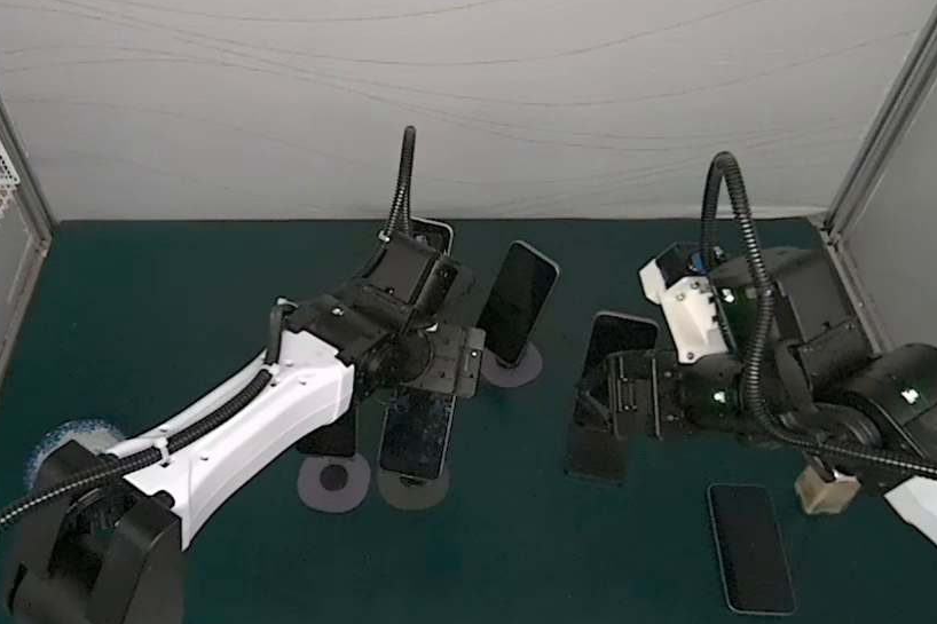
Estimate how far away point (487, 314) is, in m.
1.03
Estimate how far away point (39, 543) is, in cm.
48.2
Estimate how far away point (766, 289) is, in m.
0.51
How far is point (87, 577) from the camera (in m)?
0.49
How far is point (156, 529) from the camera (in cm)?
45.3
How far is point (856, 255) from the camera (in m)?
1.27
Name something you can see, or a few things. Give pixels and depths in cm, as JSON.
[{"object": "grey round stand", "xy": [408, 492], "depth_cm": 97.0}, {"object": "centre cracked phone", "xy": [419, 443], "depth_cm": 91.6}, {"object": "grey round stand", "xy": [331, 482], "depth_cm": 98.1}, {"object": "black stand", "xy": [599, 452], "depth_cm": 101.6}]
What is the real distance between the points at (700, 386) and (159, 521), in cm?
39.5
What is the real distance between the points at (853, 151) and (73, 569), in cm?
113.8
